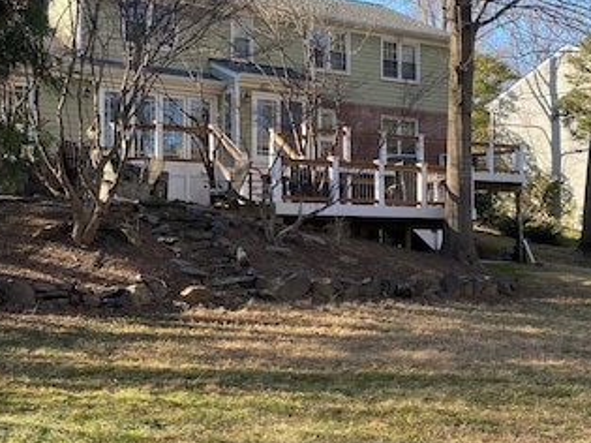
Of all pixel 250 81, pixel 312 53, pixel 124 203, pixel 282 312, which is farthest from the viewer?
pixel 250 81

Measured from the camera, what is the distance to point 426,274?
11.2 meters

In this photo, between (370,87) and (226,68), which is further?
(370,87)

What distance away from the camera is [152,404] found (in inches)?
192

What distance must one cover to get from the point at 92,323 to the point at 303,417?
3343 millimetres

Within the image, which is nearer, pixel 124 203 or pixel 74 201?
pixel 74 201

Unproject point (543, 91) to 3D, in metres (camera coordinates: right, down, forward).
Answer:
(8.50, -4.49, 27.51)

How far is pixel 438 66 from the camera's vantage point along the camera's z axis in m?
23.9

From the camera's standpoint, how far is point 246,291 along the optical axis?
925 centimetres

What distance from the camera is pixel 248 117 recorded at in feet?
64.7

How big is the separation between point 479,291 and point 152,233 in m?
4.53

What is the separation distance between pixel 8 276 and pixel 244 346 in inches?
112

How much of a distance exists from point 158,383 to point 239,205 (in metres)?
7.39

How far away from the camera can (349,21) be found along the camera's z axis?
20.0 meters

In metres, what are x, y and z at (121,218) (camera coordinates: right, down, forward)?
(-2.26, -0.04, 10.19)

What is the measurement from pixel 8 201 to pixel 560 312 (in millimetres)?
7370

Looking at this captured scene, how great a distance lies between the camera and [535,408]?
16.7 ft

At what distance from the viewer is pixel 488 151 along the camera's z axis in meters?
16.6

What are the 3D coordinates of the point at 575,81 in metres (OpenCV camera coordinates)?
(7.61, -3.82, 21.83)

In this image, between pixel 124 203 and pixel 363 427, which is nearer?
pixel 363 427

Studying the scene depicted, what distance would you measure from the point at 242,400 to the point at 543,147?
24.3 m

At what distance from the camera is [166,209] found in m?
11.2

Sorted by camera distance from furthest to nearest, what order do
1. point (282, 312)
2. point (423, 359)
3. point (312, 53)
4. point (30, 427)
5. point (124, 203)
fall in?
point (312, 53)
point (124, 203)
point (282, 312)
point (423, 359)
point (30, 427)
